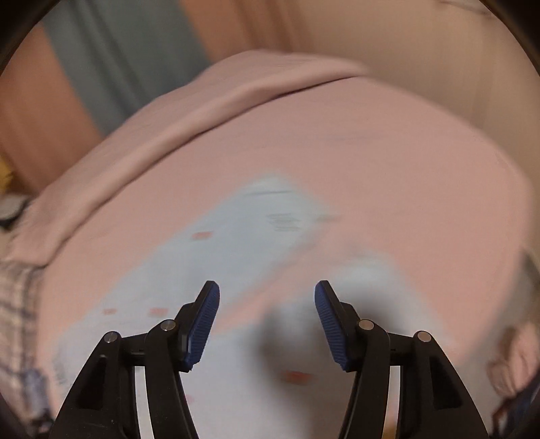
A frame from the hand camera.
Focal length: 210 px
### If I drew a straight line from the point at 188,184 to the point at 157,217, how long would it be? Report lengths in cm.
I'd say 8.6 cm.

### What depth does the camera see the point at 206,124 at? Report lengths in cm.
That's 47.7 cm.

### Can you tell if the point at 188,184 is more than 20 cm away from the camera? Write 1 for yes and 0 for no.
1

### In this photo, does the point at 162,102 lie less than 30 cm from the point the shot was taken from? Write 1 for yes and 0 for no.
0

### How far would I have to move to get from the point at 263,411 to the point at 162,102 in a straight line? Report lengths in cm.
I get 113.2 cm.

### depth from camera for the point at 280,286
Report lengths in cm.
The depth is 20.8 cm.

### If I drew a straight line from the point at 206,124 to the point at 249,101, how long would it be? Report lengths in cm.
About 13.2 cm apart.

